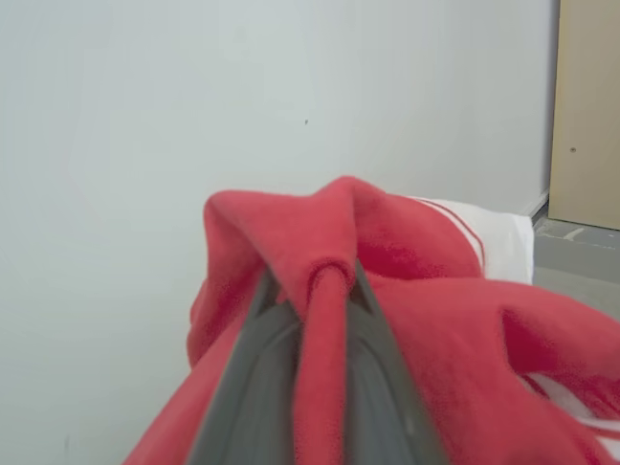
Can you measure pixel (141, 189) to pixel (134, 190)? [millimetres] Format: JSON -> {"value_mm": 7}
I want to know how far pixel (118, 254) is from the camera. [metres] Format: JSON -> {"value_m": 0.417}
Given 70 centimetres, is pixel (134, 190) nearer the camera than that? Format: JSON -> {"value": true}
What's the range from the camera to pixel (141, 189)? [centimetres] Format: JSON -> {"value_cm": 42.3}
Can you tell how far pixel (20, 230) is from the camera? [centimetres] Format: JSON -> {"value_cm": 35.5}
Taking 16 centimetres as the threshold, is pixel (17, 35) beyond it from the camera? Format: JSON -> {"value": true}
